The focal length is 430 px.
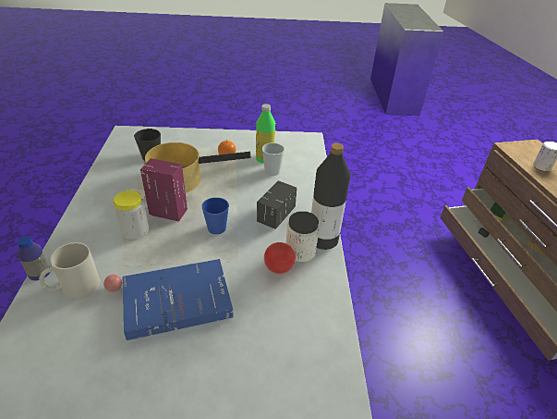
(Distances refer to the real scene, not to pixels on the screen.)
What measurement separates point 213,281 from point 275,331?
0.648 feet

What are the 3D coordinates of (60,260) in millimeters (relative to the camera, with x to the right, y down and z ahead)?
(-528, 123, 1029)

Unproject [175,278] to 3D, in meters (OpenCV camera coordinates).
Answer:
(-0.255, 0.172, 1.055)

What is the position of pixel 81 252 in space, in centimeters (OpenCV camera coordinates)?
(-48.5, 10.5, 104.7)

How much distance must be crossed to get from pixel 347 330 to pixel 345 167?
392 mm

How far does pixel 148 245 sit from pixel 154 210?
0.125 metres

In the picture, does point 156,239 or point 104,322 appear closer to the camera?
point 104,322

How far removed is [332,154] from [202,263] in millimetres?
432

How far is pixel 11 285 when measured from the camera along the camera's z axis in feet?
6.303

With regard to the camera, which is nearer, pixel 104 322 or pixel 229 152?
pixel 104 322

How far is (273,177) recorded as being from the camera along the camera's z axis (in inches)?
57.59

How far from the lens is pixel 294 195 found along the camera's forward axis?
1.297m

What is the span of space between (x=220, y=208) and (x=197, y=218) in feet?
0.295

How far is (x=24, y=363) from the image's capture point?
900 mm

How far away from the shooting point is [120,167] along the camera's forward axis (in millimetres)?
1465

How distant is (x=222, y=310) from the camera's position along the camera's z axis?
988mm

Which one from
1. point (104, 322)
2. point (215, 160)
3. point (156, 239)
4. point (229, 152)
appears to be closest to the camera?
point (104, 322)

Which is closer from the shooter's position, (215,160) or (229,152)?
(215,160)

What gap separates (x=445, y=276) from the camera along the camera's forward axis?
208.1 cm

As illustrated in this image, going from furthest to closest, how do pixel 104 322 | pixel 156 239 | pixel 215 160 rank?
1. pixel 215 160
2. pixel 156 239
3. pixel 104 322

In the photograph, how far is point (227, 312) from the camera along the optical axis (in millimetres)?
993

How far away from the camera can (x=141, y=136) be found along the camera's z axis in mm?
1499

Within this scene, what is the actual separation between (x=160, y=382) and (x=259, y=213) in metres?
0.545
